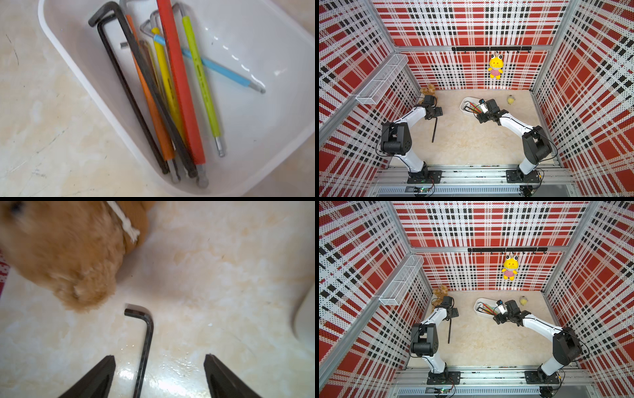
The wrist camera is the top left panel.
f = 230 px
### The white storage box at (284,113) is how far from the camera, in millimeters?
245 mm.

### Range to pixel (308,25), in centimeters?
31.5 cm.

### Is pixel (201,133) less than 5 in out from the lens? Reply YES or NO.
NO.

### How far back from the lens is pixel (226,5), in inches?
10.7 in.

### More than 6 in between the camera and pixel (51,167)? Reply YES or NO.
YES.

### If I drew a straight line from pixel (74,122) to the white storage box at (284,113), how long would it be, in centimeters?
21.2 cm.

